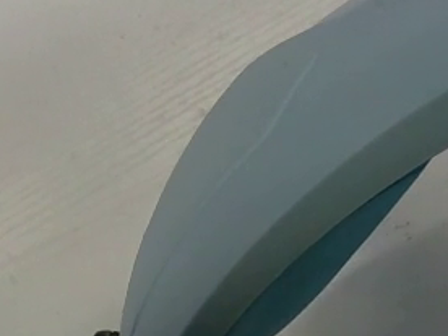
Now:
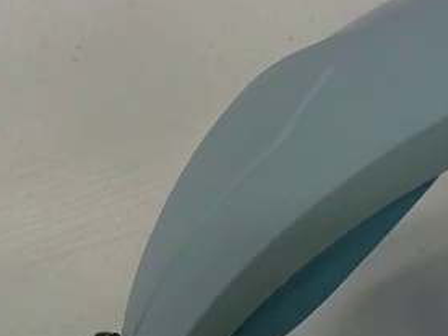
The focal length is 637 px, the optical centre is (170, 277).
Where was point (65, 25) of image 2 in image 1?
out of view
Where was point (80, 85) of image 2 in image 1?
out of view
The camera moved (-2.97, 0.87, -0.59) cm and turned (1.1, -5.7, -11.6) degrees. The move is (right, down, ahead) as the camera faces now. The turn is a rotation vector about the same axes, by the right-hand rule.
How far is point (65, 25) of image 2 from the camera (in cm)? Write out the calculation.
Same point in image 1: out of view, so can't triangulate
Estimated depth ≈ 32.1 cm
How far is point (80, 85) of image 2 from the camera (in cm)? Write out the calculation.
Same point in image 1: out of view, so can't triangulate
Estimated depth ≈ 32.1 cm
